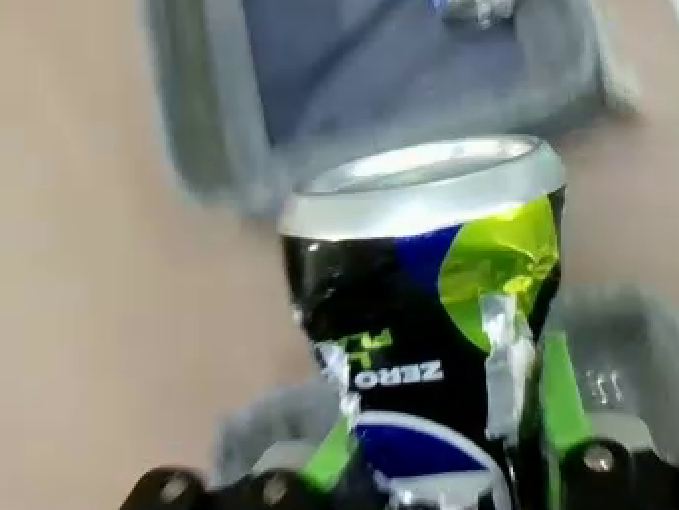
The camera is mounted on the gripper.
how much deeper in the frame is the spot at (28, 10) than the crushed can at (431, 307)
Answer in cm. 38.9
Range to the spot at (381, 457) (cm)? 12.4
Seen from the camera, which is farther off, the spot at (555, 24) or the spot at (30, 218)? spot at (30, 218)
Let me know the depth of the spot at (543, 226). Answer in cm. 11.3
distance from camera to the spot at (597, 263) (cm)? 37.0
